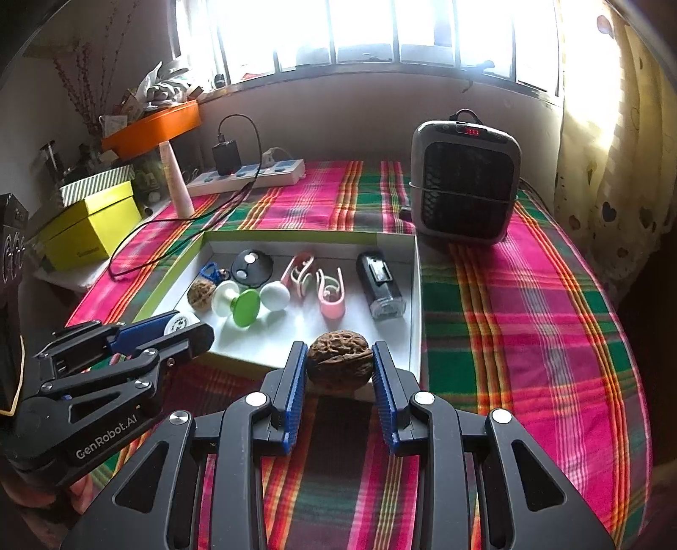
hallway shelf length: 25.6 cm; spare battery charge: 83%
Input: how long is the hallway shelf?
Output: 25.6 cm
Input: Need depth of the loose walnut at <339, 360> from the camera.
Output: The depth is 10.2cm.
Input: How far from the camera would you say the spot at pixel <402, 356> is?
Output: I'd say 18.4cm.
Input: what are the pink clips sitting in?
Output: the shallow white tray
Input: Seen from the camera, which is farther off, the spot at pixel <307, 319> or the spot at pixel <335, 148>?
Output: I think the spot at pixel <335, 148>.
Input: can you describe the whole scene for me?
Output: a table with a bright plaid cloth stands by a sunny window, with a shallow tray of small items like pink clips and walnuts on it. a dark boxy device with a red display and a white power strip sit toward the back. black gripper arms reach in from the front and left, and the front one is holding a walnut.
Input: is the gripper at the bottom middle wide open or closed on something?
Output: it's closed on a walnut.
